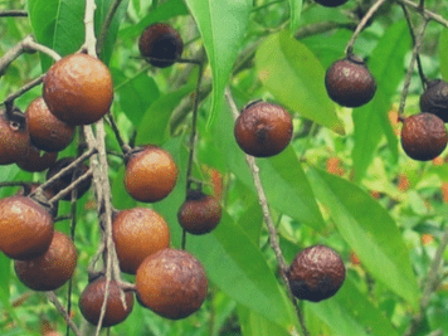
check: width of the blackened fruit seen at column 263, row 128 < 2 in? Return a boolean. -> True
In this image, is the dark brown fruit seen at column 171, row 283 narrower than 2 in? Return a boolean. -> True
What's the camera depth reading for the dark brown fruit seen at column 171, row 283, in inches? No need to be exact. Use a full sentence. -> The dark brown fruit seen at column 171, row 283 sits about 14 in away.
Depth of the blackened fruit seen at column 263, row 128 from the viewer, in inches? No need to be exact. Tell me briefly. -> Maybe 16 in.
